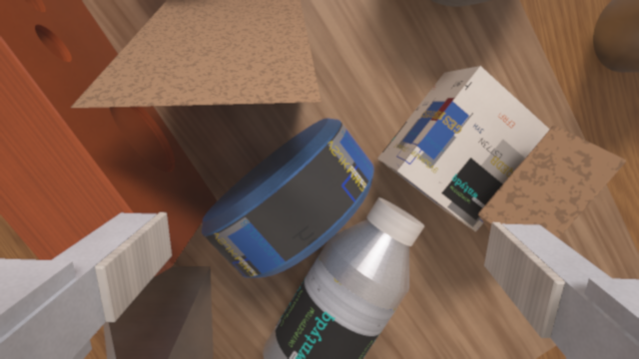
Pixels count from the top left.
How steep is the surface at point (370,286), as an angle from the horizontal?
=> 9 deg
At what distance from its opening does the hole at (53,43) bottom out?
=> 0.003 m
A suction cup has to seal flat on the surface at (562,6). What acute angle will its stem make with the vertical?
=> 0 deg
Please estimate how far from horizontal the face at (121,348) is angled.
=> 90 deg
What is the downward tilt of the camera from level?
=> 76 deg
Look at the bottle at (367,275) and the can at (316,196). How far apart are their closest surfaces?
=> 0.021 m
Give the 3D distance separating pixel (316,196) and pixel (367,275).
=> 0.066 m
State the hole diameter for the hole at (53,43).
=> 0.015 m
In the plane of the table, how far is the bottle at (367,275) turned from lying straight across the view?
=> 59 deg
